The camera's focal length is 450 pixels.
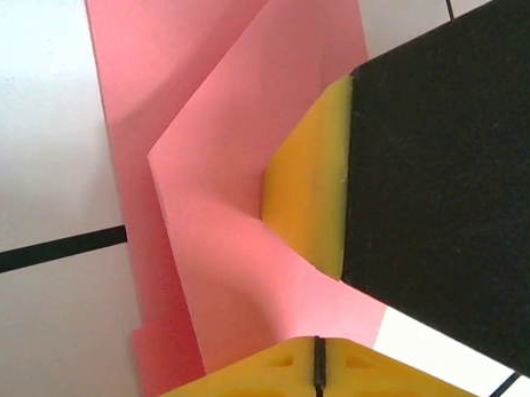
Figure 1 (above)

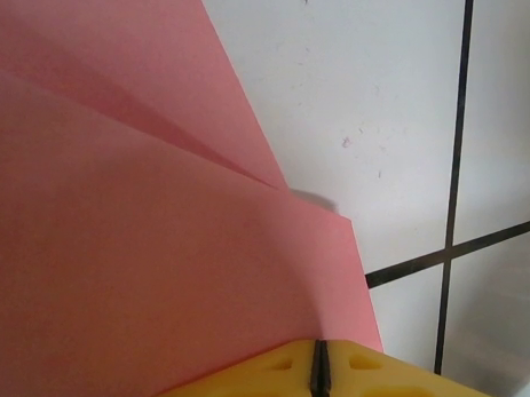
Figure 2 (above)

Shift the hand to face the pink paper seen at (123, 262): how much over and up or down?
Approximately 2.8 cm to the left and 3.6 cm up.
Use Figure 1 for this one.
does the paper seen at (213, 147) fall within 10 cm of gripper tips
yep
